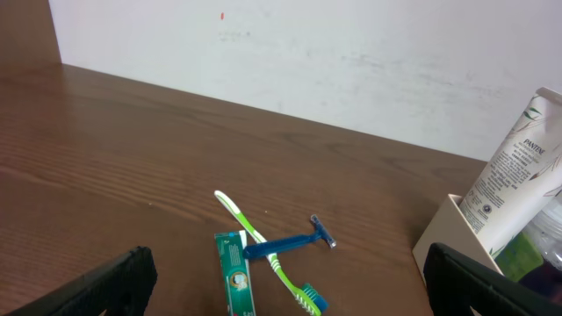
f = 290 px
1. Distance of the spot at pixel (68, 300) from the lens? Tell me briefly.
0.062 m.
2. Distance of the spot at pixel (228, 77) from the lens? Tell me briefly.
0.597 m.
3. Distance of the spot at pixel (499, 132) from the lens? Tell me briefly.
0.578 m.
4. Distance of the spot at pixel (18, 273) from the lens? Tell me briefly.
0.237 m.
5. Distance of the spot at pixel (292, 178) from the lens? Tell me briefly.
0.427 m.
